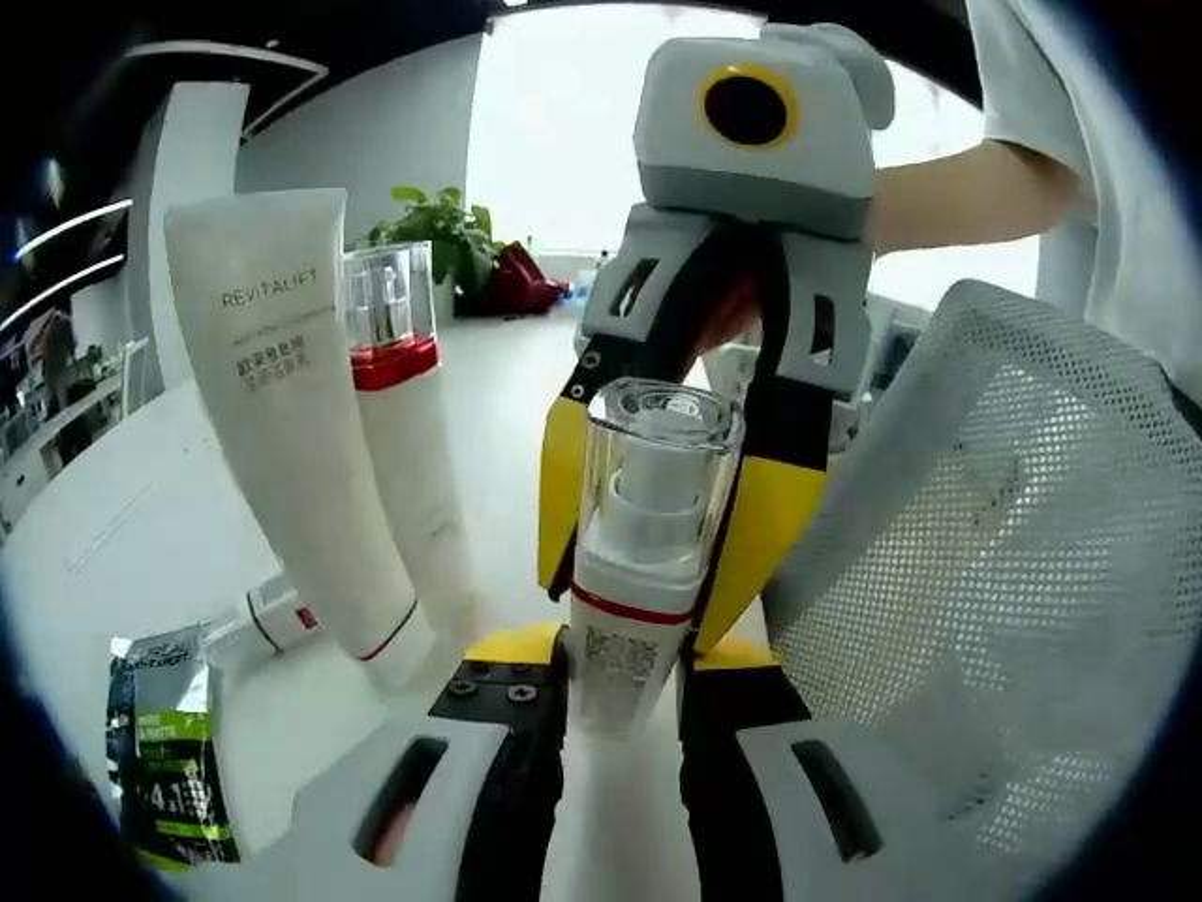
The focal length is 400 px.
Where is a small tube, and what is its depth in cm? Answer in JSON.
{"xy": [665, 440], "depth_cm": 6.4}
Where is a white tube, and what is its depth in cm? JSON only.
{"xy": [293, 427], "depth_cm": 8.2}
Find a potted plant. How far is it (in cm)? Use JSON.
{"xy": [457, 233], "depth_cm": 70.8}
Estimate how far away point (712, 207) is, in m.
0.113
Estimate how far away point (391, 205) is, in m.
1.938
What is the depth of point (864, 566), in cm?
15.7
